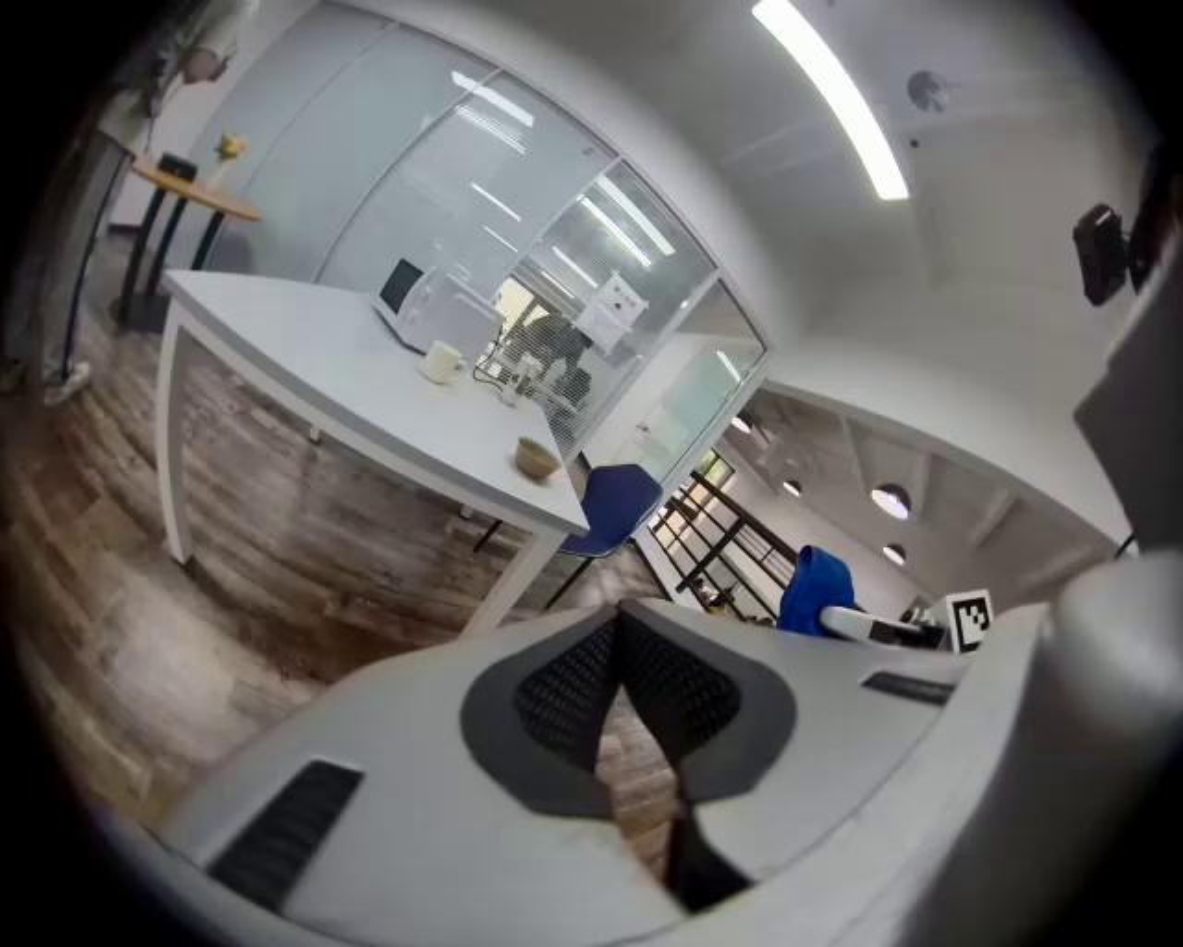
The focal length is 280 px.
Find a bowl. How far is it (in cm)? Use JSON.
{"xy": [535, 459], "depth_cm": 55.8}
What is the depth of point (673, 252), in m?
1.665
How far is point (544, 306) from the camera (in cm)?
158.8
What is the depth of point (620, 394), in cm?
204.7
